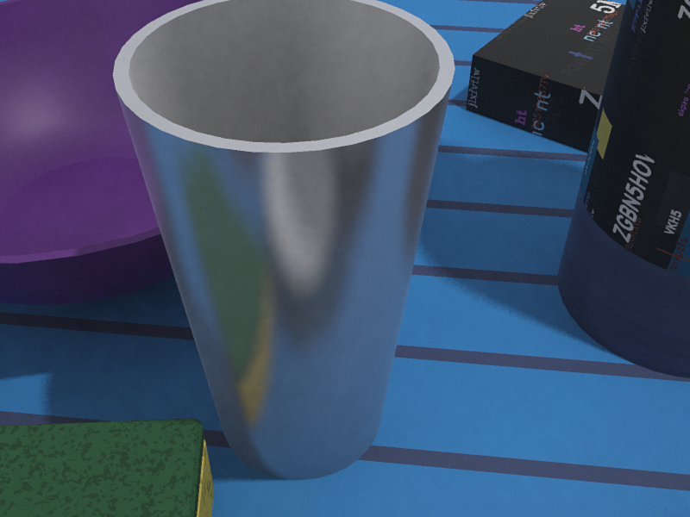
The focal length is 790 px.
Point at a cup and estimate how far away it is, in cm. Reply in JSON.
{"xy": [292, 214], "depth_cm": 14.5}
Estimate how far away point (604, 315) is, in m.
0.25
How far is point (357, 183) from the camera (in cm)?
14.3
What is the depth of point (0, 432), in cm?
19.2
